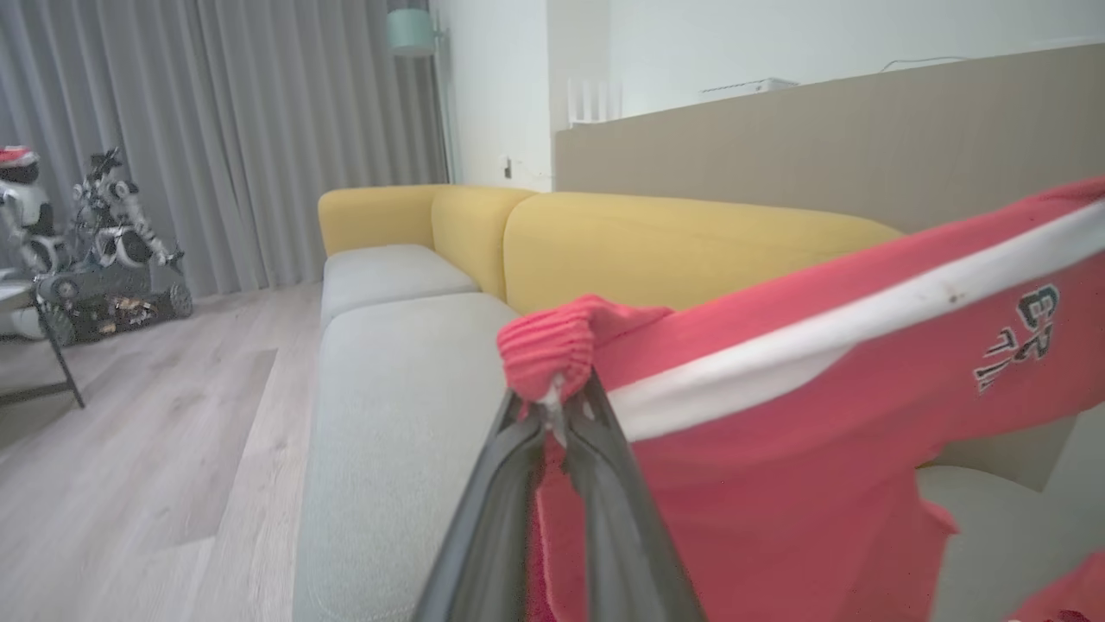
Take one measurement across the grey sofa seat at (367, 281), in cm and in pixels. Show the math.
True size: about 55.8 cm
Opposite edges: (323, 292), (448, 262)
Size in the image = sqrt((448 - 323)^2 + (292 - 262)^2) = 129 px
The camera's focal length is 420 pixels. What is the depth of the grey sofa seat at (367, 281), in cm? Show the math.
Distance = focal length * true size / size in the image = 420 * 55.8 / 129 = 181.7 cm
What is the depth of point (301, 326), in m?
2.26
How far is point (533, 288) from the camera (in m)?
1.26
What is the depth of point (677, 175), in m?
1.10
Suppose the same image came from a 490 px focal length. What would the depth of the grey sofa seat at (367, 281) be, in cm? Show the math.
Distance = focal length * true size / size in the image = 490 * 55.8 / 129 = 212.0 cm
